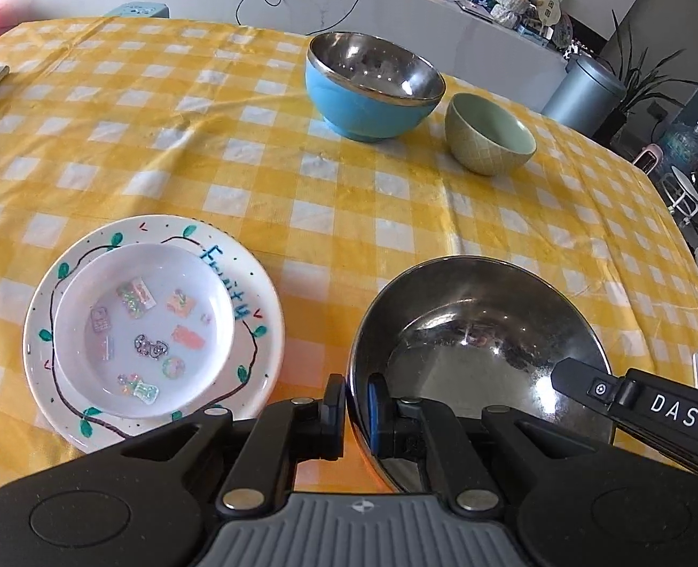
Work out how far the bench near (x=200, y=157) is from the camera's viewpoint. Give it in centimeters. The bench near (x=200, y=157) sits about 27 centimeters away.
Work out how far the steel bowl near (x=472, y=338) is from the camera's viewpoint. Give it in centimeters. The steel bowl near (x=472, y=338) sits about 18 centimeters away.
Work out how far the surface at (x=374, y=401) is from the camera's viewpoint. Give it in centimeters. The surface at (x=374, y=401) sits about 12 centimeters away.
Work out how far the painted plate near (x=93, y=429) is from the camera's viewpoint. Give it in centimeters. The painted plate near (x=93, y=429) sits about 14 centimeters away.
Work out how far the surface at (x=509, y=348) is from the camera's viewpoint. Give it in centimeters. The surface at (x=509, y=348) sits about 18 centimeters away.
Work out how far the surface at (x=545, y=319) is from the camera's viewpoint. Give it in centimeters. The surface at (x=545, y=319) sits about 17 centimeters away.
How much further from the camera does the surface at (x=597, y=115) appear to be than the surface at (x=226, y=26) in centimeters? Around 80 centimeters deeper.
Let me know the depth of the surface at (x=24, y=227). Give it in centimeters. The surface at (x=24, y=227) sits about 20 centimeters away.
